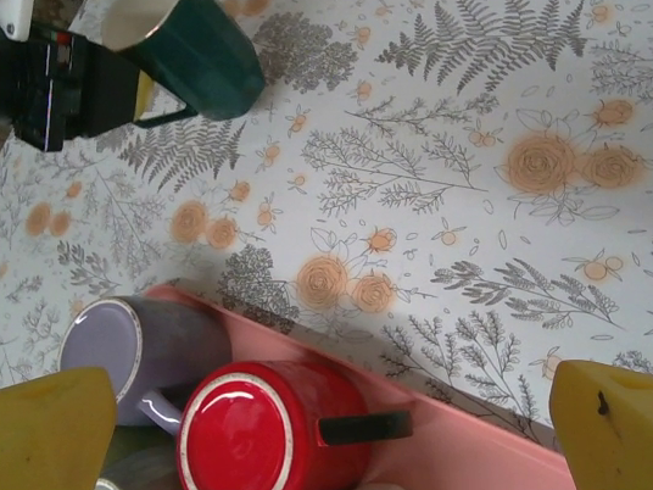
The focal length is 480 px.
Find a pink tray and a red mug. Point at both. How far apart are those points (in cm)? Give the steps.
Pink tray: pixel (457, 456), depth ≈ 27.3 cm
Red mug: pixel (278, 430), depth ≈ 23.5 cm
Gap in the image plane ≈ 10.5 cm
Depth gap = 27.3 - 23.5 = 3.8 cm
Distance = √(gap in the image plane² + depth gap²) = √(10.5² + 3.8²) = 11.2 cm
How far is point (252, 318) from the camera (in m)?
0.37
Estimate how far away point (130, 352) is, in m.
0.29
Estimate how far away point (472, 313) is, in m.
0.30
